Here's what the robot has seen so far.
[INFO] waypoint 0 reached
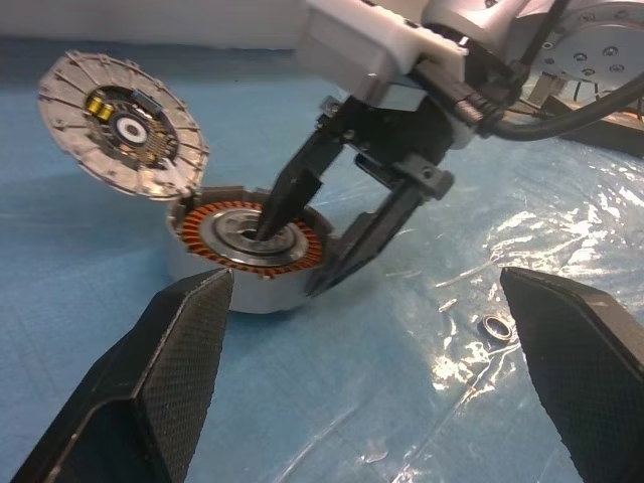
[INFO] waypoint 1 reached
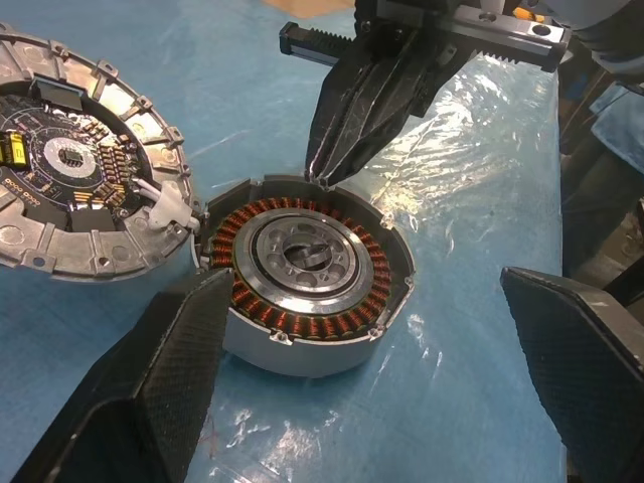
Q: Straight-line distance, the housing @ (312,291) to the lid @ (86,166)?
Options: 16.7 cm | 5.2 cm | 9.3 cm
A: 9.3 cm
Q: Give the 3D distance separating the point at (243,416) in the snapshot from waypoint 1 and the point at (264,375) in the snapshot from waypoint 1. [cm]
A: 1.7 cm
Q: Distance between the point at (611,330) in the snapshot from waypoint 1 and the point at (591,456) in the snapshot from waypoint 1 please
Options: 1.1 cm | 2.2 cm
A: 2.2 cm
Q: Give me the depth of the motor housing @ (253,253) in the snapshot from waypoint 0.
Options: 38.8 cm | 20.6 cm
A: 20.6 cm
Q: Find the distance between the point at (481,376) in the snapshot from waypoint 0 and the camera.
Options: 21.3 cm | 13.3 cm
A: 21.3 cm
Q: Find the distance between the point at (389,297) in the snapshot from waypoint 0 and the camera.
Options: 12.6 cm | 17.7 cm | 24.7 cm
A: 24.7 cm
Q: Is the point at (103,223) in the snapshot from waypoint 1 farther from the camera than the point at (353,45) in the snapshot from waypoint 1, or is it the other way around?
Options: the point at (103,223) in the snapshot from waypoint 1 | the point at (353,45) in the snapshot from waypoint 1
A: the point at (353,45) in the snapshot from waypoint 1
